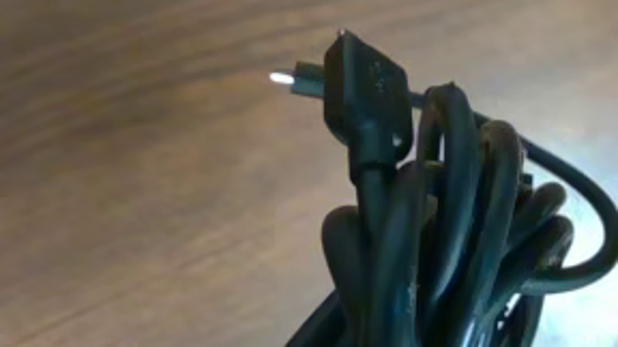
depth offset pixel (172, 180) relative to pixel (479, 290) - 0.218 m
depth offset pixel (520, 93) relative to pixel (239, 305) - 0.057 m
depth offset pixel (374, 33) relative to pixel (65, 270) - 0.050 m
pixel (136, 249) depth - 0.302 m
